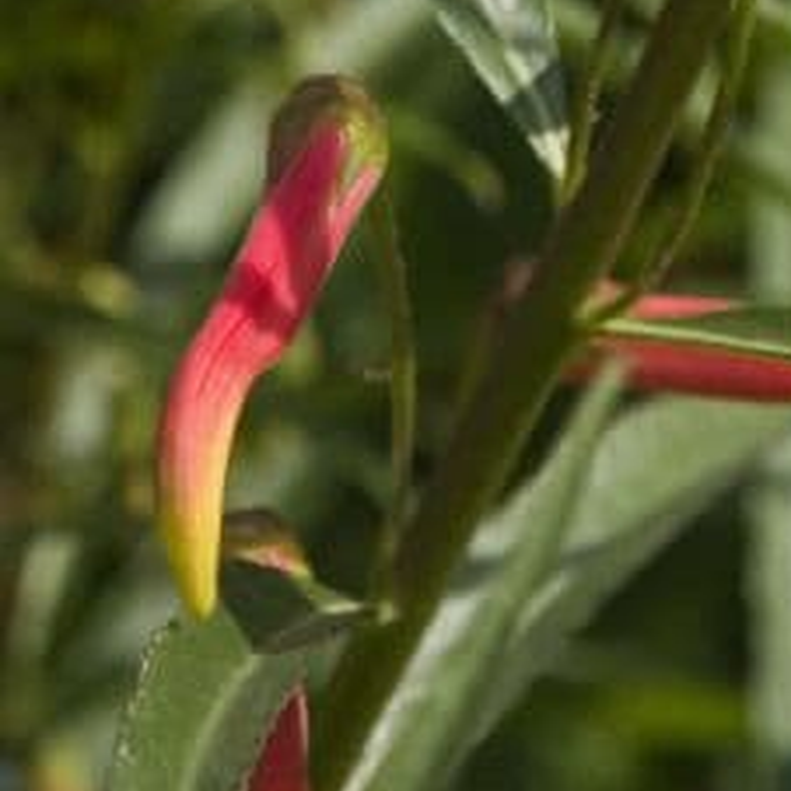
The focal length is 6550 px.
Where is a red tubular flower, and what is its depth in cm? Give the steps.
Position in the image: (264, 309)
Edges: (180, 589), (348, 85)
Apparent size = √((348 - 180)² + (589 - 85)²) = 531 px
True size ≈ 3.4 cm
Distance from the camera = focal length × true size / apparent size = 6550 × 3.4 / 531 = 41.9 cm
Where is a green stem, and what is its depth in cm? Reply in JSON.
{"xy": [568, 274], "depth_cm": 43.1}
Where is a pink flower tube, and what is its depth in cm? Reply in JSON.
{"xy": [771, 372], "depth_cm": 45.0}
